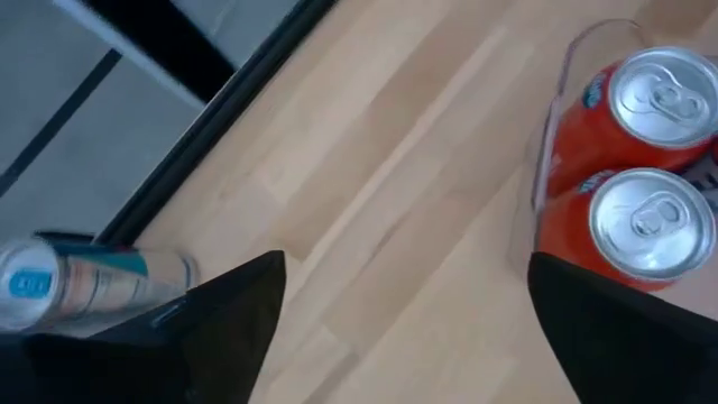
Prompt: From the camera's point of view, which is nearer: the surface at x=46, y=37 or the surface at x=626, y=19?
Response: The closer one is the surface at x=626, y=19.

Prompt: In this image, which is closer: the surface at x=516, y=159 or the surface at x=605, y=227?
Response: Closer: the surface at x=605, y=227

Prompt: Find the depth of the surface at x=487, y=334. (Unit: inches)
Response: Depth: 11.3 in.

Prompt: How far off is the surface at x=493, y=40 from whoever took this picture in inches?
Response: Somewhere near 12.9 in.

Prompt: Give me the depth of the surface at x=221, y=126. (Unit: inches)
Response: Looks like 13.8 in.

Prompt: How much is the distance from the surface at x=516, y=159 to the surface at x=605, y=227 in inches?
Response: My estimate is 5.1 in.

